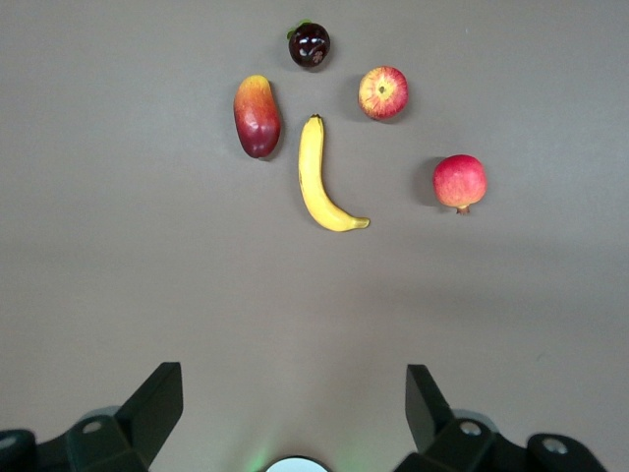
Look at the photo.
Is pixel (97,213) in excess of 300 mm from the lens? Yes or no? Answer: Yes.
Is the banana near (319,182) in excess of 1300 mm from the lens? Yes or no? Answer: No.
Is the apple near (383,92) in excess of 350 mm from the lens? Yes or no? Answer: Yes.
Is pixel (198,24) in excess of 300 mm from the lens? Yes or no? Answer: Yes.
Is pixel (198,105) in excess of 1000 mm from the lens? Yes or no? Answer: No.
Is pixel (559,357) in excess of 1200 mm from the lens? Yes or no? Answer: No.
